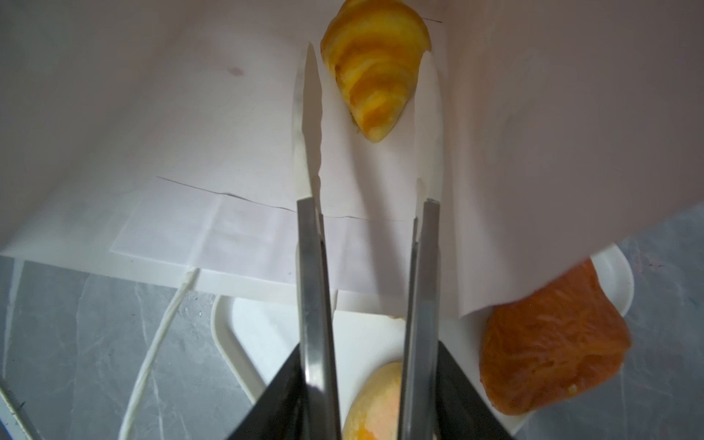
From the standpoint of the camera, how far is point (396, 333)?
0.202m

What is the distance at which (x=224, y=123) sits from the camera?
0.541 ft

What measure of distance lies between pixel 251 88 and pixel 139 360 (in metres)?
0.210

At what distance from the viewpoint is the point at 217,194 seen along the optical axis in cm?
15.8

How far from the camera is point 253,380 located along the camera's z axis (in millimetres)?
186

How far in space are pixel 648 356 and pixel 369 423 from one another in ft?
0.856

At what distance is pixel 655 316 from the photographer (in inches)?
9.00

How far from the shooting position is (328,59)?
16.9 cm

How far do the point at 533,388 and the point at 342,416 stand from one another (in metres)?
0.142

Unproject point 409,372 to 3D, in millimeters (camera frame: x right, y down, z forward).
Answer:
(11, 40, 66)

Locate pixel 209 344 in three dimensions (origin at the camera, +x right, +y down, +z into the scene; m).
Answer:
(-0.125, 0.097, 0.192)

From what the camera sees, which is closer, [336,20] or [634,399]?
[336,20]

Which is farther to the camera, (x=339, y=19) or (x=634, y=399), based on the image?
(x=634, y=399)

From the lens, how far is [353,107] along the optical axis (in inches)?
6.60

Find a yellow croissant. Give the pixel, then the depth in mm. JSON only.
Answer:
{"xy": [377, 72], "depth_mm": 162}

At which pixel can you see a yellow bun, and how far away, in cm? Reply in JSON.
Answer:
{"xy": [377, 403], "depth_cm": 16.6}

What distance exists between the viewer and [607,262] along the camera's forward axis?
0.737ft

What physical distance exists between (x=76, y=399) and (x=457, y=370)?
0.279 m
